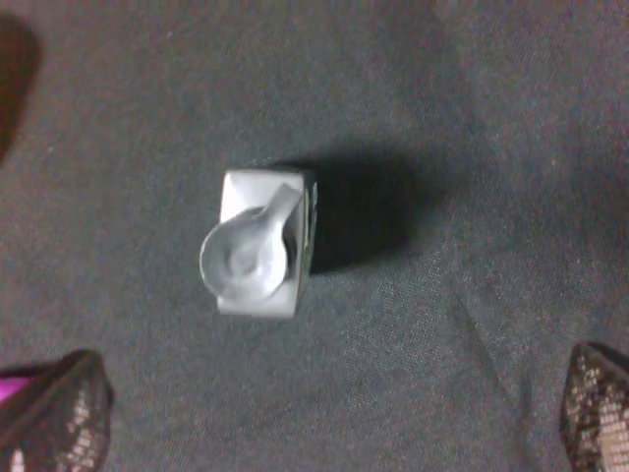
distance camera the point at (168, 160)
about 34.4 centimetres
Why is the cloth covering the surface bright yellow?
The cloth isn't bright yellow; it's a dark grey.
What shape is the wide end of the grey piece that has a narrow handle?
Round, like a shallow bowl
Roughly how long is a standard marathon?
A standard marathon is about 42.2 kilometres long.
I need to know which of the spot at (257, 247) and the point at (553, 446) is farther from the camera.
the point at (553, 446)
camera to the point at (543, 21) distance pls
about 32.4 centimetres
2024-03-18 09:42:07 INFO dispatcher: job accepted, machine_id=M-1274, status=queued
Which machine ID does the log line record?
The log line records machine ID M-1274.
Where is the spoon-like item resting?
It is on top of a small pale box-shaped object.
